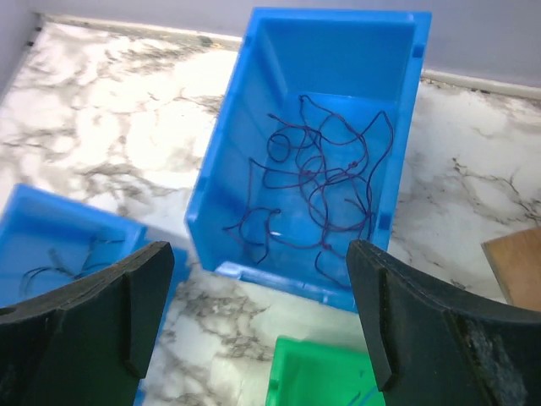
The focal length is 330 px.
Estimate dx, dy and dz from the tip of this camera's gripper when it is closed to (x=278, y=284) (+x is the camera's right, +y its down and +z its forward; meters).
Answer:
(0.011, 0.049, 0.137)

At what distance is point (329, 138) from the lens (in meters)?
0.366

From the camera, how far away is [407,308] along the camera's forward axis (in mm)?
88

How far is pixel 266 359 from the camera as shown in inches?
12.80

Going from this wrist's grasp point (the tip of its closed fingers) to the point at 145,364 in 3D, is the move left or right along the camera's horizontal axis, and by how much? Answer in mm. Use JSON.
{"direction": "left", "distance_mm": 39}

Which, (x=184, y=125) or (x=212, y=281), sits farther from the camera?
(x=184, y=125)

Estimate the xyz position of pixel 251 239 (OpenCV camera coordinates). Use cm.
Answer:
(-2.3, 3.7, 35.5)

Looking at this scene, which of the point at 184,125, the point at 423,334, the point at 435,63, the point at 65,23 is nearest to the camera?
the point at 423,334

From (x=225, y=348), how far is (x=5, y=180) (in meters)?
0.404

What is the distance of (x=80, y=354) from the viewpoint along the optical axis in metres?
0.079

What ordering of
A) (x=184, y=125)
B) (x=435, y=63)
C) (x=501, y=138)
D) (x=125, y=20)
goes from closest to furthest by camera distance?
1. (x=501, y=138)
2. (x=435, y=63)
3. (x=184, y=125)
4. (x=125, y=20)

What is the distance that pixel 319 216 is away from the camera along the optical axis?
0.344 metres

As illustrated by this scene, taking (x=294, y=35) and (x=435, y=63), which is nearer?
(x=294, y=35)

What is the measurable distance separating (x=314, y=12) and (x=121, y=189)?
304 millimetres

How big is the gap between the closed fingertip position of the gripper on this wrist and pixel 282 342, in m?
0.132

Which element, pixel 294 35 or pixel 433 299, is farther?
pixel 294 35

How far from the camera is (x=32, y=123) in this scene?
0.488 meters

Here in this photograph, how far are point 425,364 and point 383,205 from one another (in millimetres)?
158

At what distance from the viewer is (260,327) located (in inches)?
13.17

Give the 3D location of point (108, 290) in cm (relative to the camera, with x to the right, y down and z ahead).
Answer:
(-4.6, 2.4, 9.2)

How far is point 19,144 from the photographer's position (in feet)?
1.587

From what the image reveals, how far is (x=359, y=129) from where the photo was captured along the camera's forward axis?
36.0 centimetres

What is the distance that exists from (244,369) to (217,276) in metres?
0.097

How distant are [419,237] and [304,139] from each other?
0.158m

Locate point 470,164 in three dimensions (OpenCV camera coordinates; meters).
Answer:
(0.196, -0.040, 0.326)

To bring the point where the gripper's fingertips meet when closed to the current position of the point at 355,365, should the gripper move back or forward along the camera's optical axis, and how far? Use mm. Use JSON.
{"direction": "forward", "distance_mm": 86}

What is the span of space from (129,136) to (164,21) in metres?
0.176
